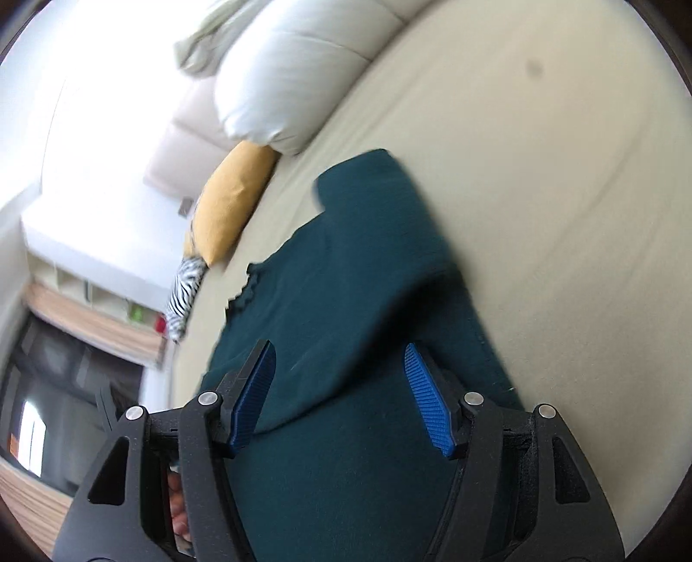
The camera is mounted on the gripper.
camera range to the point at column 187, row 324	84.5 centimetres
farther object (the point at column 217, row 412 | the point at column 338, row 81)	The point at column 338, row 81
the point at column 302, row 460 distance from viewpoint	14.6 centimetres
the point at column 372, row 321 depth estimate	13.3 centimetres
the point at column 536, row 208 depth value	10.8 centimetres
viewer distance to the point at column 545, row 178	10.7 centimetres
Distance (the point at column 372, row 321, the point at column 302, row 460)	10.6 centimetres
